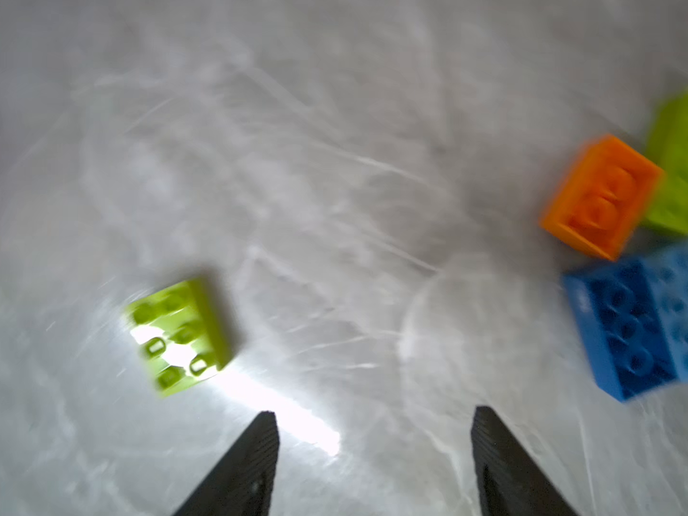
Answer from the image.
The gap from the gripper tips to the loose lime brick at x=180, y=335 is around 0.114 m.
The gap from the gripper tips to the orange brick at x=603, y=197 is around 0.153 m.
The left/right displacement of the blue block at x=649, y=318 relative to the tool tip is 0.145 m right.
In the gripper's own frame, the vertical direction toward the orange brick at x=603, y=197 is up.
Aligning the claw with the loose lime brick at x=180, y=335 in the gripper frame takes 0.094 m left and 0.021 m down.
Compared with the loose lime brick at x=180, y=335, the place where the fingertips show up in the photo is lower.
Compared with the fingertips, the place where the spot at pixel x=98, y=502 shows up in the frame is lower.
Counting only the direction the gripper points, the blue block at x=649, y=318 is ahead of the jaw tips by 0.072 m.
